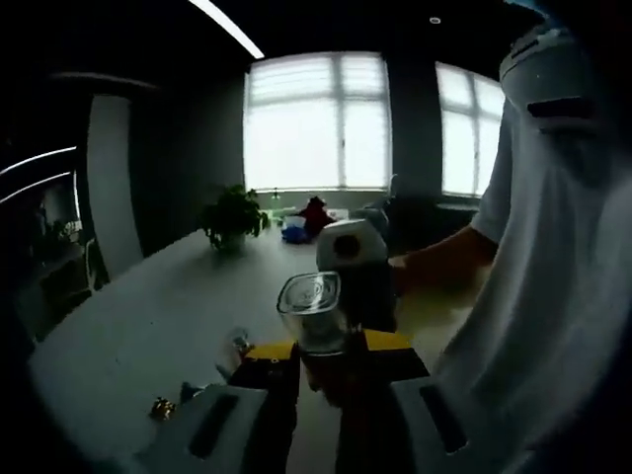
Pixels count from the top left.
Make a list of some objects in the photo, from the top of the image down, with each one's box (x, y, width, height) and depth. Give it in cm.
1. green potted plant: [200, 185, 70, 66]; 97.1 cm
2. red cloth object: [298, 197, 37, 40]; 127.4 cm
3. blue plastic object: [281, 226, 28, 18]; 120.6 cm

